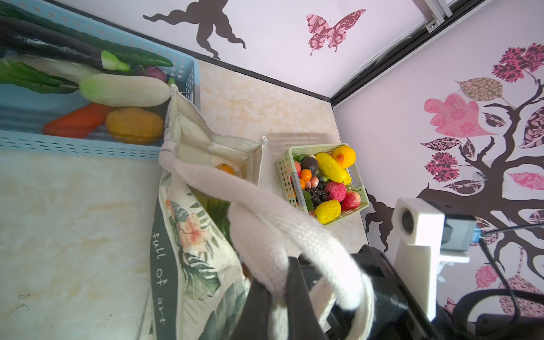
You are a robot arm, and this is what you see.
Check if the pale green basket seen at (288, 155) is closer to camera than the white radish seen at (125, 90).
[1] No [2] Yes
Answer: 1
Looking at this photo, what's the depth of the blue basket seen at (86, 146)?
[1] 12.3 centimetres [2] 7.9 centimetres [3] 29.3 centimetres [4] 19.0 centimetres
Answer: 3
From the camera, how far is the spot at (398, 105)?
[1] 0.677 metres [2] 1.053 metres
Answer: 1
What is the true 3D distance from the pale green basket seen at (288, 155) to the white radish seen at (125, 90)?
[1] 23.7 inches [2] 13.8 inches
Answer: 2
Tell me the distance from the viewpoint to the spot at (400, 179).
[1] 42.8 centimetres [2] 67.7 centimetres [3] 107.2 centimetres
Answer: 2
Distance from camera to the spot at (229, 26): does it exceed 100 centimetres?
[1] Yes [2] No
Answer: 2
